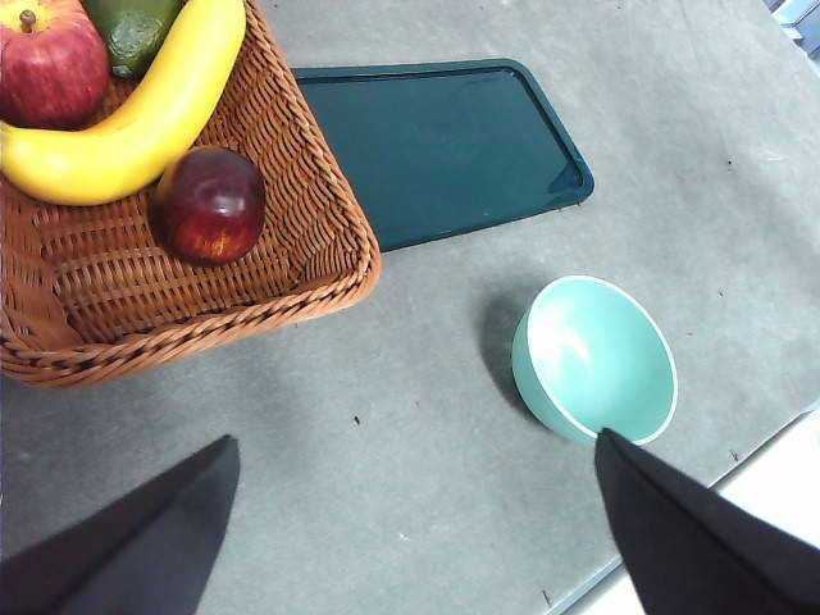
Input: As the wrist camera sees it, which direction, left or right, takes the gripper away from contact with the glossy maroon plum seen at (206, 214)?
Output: right
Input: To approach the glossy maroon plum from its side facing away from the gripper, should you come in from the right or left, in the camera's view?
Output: left
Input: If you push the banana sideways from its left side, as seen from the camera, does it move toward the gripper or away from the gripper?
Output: toward the gripper
